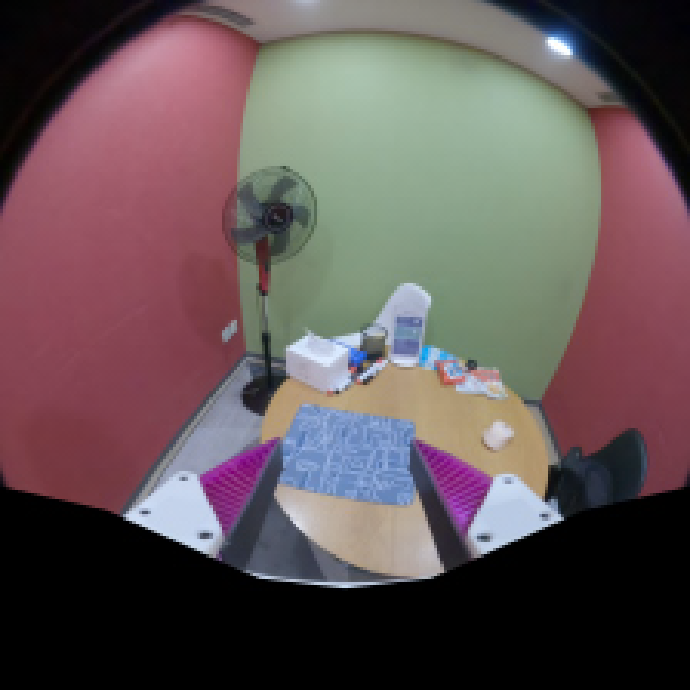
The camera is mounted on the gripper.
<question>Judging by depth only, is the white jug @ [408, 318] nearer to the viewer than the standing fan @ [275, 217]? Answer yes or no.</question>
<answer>Yes.</answer>
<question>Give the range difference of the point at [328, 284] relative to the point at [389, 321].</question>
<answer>0.22 m.</answer>
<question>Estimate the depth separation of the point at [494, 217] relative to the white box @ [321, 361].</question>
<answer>0.51 m.</answer>
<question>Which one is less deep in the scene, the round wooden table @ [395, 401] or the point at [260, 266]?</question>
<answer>The round wooden table @ [395, 401].</answer>
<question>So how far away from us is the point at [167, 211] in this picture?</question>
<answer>0.93 m.</answer>
